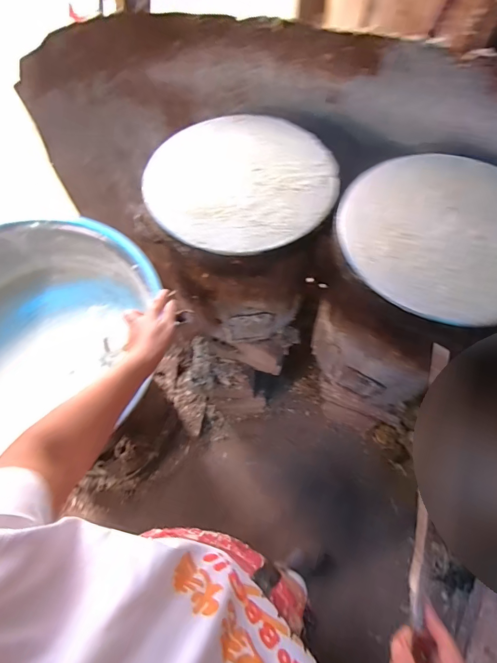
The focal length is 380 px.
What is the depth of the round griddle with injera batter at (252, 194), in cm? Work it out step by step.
Opposite edges: (140, 185), (340, 185)
Physical span ≈ 39.0 cm
Span in the image = 340 - 140 = 200 px
Distance from the camera = focal length × physical span / span in the image = 380 × 39.0 / 200 = 74.1 cm
